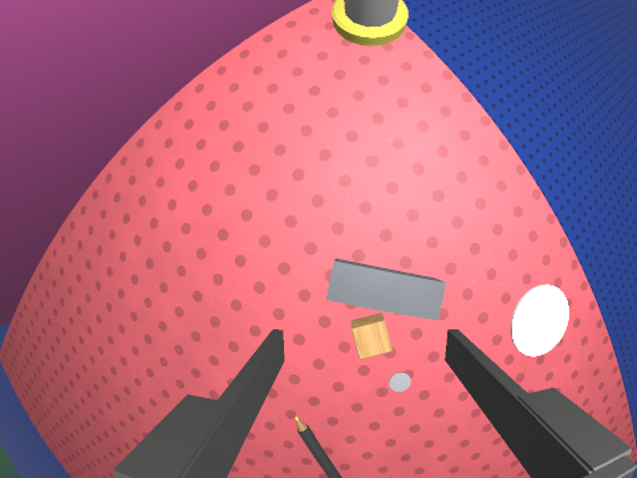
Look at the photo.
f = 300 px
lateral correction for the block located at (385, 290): Right.
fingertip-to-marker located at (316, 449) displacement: 4.8 cm left; 18.2 cm down; 11.8 cm forward.
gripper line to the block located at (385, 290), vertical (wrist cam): 1.4 cm up.
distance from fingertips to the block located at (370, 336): 10.7 cm.
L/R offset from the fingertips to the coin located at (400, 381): 4.5 cm right.
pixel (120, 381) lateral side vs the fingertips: Left.
